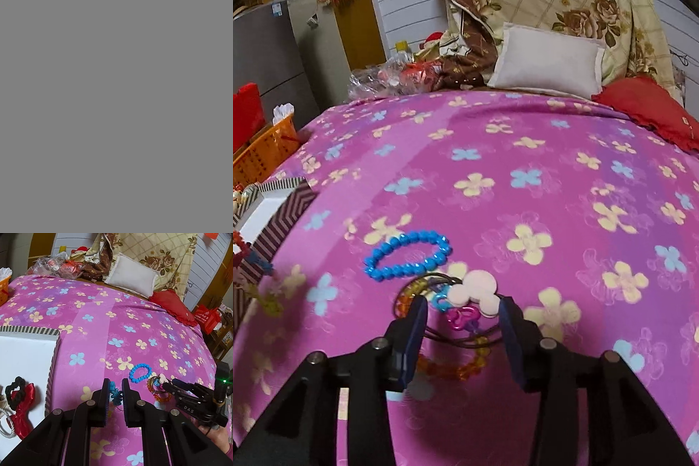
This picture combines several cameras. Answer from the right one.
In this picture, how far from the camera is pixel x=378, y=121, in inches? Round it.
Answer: 18 in
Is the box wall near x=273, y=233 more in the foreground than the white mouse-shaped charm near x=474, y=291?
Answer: no
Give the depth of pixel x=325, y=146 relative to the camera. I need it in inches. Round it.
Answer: 17 in
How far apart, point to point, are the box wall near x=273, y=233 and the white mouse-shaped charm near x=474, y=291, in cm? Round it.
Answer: 27 cm
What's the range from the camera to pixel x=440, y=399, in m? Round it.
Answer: 0.11 m
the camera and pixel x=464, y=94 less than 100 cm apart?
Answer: yes
